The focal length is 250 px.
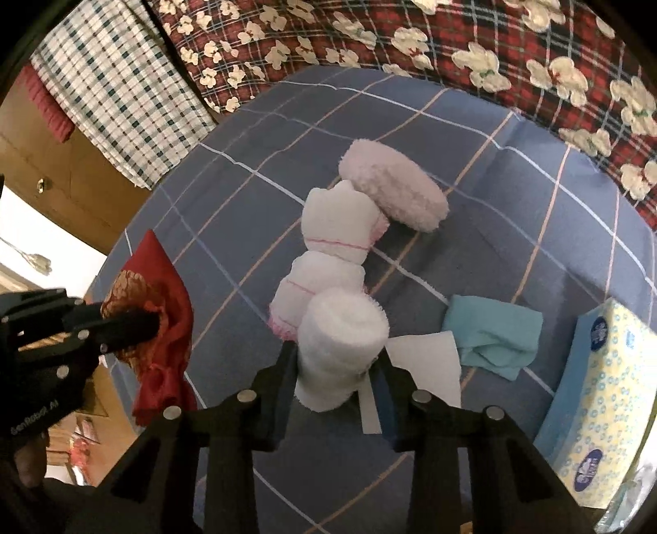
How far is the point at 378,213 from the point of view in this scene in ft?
0.460

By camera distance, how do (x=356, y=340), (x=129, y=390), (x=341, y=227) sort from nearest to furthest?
(x=356, y=340)
(x=341, y=227)
(x=129, y=390)

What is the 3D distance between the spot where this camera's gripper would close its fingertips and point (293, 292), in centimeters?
3.9

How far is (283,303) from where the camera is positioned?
0.458 feet

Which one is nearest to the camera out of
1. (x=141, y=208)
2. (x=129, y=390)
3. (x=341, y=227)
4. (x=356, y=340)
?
(x=356, y=340)

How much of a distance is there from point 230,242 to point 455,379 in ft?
0.684

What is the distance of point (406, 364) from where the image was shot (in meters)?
0.124

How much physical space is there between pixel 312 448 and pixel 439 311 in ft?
0.414

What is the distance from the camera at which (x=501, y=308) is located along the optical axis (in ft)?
0.432

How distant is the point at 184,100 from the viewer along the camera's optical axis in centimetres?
54.3

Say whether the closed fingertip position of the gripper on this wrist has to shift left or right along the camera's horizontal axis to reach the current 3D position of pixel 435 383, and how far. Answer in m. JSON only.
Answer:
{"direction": "right", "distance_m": 0.053}

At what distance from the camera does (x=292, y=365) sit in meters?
0.104

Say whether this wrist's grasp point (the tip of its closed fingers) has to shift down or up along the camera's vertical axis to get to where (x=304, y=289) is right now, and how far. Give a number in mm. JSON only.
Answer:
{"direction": "up", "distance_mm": 33}

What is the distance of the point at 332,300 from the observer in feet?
0.328

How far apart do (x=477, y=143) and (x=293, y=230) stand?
0.205m

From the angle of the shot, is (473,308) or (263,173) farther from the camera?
(263,173)

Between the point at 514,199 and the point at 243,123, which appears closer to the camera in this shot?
the point at 514,199

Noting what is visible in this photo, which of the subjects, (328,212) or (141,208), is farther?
(141,208)

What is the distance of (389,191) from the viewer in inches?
5.21

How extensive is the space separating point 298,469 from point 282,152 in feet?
0.968

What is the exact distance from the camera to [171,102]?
20.62 inches

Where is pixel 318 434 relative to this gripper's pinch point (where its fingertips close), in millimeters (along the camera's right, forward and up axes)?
(-10, 17, -65)

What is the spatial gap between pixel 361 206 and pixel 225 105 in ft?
2.477

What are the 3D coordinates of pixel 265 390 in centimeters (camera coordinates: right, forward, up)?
(-2.3, 8.1, -3.8)

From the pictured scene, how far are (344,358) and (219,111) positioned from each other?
2.803 feet

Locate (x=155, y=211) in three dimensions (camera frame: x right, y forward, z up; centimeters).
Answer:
(-24.4, 27.8, 9.8)

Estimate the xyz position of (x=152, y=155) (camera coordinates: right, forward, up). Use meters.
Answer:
(-0.636, 0.646, 0.453)
